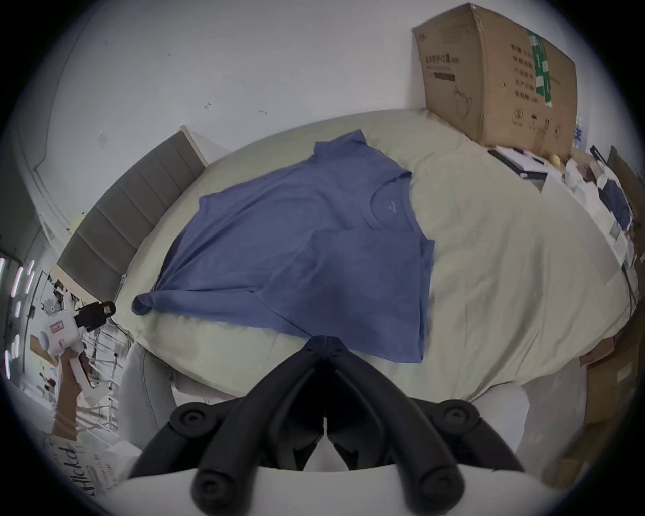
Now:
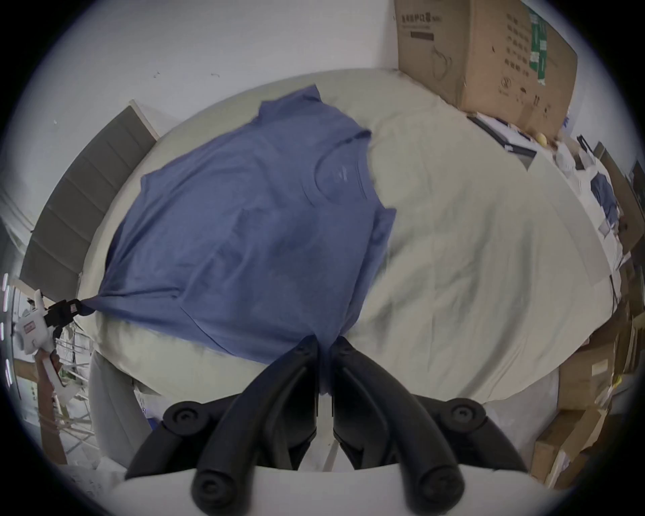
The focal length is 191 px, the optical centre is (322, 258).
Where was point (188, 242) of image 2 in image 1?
[263, 252]
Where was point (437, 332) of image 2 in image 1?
[469, 318]
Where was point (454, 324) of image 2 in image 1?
[481, 312]
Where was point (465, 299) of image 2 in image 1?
[488, 294]
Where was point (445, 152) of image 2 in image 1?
[470, 186]
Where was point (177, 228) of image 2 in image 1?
[250, 241]
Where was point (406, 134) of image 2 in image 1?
[438, 173]
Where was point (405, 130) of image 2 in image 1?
[438, 169]
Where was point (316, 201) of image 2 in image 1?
[374, 225]
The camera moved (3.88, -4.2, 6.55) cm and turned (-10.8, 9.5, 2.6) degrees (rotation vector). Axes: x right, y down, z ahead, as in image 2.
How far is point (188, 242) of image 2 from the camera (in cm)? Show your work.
Same point in image 1: (263, 252)
Lens distortion: too large to triangulate
Depth: about 24.4 cm
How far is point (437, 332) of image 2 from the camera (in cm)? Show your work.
Same point in image 1: (469, 318)
Lens distortion: too large to triangulate
Depth: about 14.9 cm
